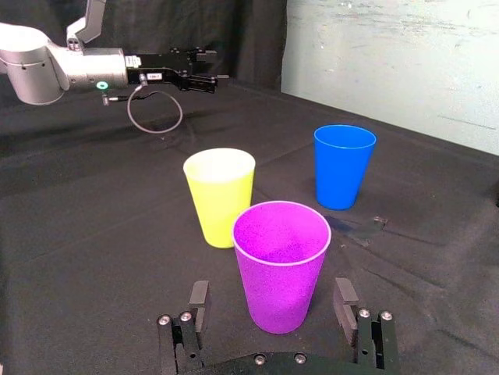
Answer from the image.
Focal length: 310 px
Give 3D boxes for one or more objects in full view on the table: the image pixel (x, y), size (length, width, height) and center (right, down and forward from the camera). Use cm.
purple plastic cup: [281, 247], [6.5, 6.0, 8.4], [2.2, 6.1, 21.6] cm

